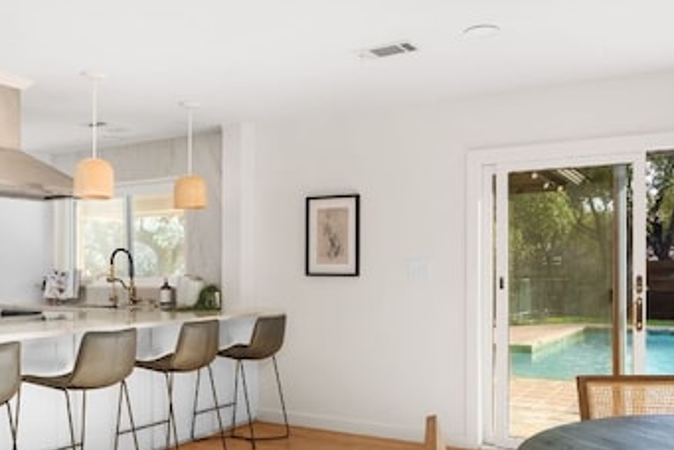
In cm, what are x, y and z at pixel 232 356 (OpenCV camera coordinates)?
(-72, 90, 484)

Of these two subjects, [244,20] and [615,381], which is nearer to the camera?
[615,381]

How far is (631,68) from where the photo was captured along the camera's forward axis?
13.8 feet

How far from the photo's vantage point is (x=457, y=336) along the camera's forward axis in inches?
190

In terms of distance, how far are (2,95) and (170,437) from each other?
2.46 meters

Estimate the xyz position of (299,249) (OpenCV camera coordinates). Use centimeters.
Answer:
(-29, 19, 552)

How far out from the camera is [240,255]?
5648 mm

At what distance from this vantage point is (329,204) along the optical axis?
5.38 metres

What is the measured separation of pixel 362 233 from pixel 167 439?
1.99 meters

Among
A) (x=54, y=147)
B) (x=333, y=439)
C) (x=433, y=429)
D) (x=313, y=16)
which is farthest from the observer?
(x=54, y=147)

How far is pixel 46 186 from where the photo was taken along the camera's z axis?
441 centimetres

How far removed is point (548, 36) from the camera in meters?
3.65

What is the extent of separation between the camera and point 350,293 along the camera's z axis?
17.4 feet

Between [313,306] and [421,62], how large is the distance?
7.10 feet

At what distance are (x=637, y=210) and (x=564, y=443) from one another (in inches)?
116

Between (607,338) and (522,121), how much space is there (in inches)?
58.7

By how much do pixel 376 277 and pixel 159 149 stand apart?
96.1 inches

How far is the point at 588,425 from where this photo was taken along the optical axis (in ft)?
6.64

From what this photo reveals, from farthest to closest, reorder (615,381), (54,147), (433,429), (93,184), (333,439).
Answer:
(54,147) > (333,439) > (93,184) > (615,381) > (433,429)

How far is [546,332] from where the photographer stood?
476 cm

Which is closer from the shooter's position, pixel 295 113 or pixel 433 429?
pixel 433 429

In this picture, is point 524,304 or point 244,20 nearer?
point 244,20

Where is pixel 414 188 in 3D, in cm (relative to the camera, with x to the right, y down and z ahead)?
(54, -25, 505)
